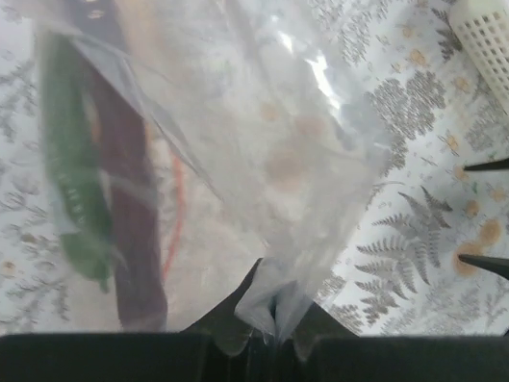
Please report the distance between the lens and the white perforated tray. Reply in plain English. -> As far as I can tell, the white perforated tray is 31.4 cm from the camera.
Camera distance of the green toy vegetable @ [79, 209]? Reply in plain English. -> From the lens, the green toy vegetable @ [79, 209] is about 30.8 cm away.
How long is it, the green toy vegetable @ [79, 209]? Reply in plain English. -> The maximum extent of the green toy vegetable @ [79, 209] is roughly 20.1 cm.
What's the actual width across the green toy vegetable @ [79, 209]? Reply in plain English. -> The green toy vegetable @ [79, 209] measures 4.1 cm across.
